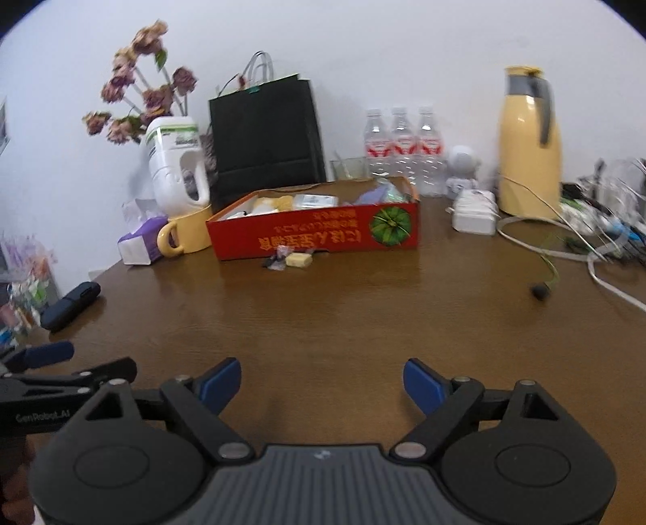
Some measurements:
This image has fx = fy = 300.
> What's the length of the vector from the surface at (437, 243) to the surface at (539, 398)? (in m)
0.385 m
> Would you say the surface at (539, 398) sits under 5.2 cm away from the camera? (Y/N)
N
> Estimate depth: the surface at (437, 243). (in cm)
42.6 cm
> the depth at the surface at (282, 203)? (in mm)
586 mm
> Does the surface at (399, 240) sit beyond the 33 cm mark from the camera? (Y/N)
Y
